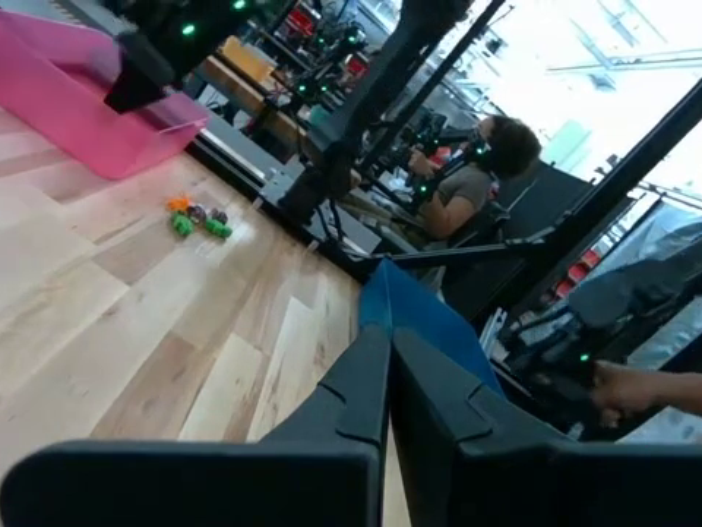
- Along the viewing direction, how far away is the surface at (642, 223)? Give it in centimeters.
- approx. 286 cm
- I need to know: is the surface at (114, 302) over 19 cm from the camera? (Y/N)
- Y
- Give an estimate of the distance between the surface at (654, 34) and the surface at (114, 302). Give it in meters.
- approx. 5.19 m
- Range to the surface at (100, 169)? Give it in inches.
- approx. 19 in
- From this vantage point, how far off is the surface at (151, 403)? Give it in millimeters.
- approx. 303 mm
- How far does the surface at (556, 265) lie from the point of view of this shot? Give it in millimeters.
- approx. 766 mm
